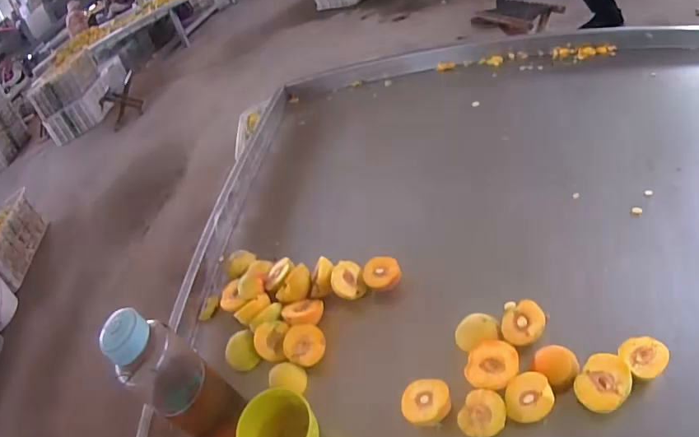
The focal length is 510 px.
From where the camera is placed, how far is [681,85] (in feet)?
3.042

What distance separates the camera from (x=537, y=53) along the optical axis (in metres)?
1.163

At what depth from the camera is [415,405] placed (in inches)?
22.97

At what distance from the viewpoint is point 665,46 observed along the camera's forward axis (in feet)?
3.470

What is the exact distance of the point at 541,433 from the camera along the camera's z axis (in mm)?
526

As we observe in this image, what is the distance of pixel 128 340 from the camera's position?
21.74 inches

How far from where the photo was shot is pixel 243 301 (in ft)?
2.662

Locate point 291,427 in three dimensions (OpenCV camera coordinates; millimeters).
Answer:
(-90, 272, 640)

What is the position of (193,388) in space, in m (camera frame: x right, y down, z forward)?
(-0.217, 0.209, 0.623)

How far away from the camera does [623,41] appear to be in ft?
3.560

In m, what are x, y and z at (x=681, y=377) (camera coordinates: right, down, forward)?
(0.394, 0.186, 0.489)

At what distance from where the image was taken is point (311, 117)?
127.1 centimetres

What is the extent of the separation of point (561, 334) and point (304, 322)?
374 millimetres
